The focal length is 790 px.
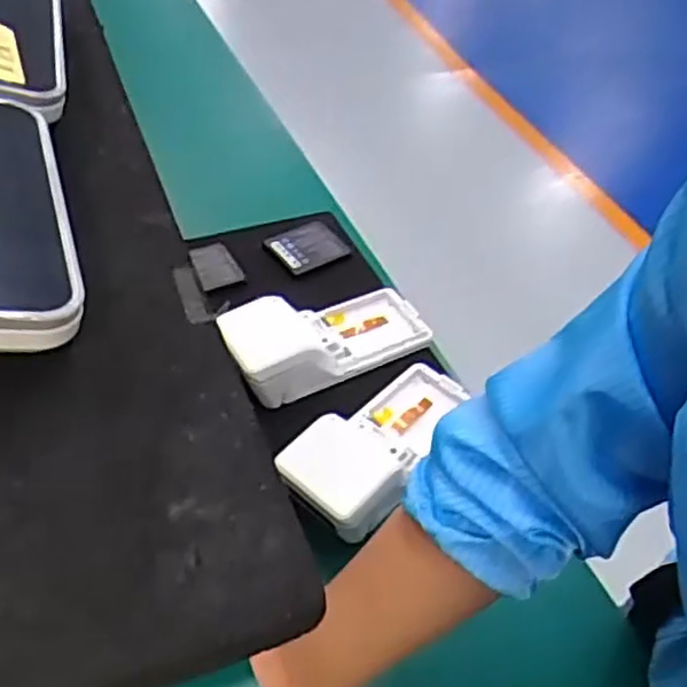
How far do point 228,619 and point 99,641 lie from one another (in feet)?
0.066

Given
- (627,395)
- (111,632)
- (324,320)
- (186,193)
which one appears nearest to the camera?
(111,632)

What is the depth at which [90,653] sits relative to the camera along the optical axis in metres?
0.119

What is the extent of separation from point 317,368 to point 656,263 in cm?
37.5

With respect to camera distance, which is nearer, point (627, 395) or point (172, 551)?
point (172, 551)

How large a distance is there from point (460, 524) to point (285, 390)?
0.986 feet

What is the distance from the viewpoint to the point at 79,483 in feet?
0.460

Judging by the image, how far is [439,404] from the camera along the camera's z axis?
704 millimetres

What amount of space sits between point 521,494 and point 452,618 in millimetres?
88

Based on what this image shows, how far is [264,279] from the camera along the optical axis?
796 millimetres

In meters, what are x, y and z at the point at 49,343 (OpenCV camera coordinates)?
(-0.056, 0.000, 0.150)

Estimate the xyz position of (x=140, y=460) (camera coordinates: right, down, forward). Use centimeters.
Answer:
(-3.8, 2.2, 14.5)

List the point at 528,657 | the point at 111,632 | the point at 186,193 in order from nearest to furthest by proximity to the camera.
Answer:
the point at 111,632
the point at 528,657
the point at 186,193

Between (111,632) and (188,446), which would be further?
(188,446)

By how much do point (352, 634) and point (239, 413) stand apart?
0.315 m

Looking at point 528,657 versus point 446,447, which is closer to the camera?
point 446,447

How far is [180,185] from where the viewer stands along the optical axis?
4.214 ft

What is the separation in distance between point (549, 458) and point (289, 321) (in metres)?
0.353

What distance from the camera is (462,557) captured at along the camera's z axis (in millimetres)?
418

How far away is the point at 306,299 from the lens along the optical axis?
804 millimetres

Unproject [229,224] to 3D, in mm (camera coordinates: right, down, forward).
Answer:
(-196, -206, 1353)

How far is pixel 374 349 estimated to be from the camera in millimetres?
731

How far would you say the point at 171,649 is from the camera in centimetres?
12.1
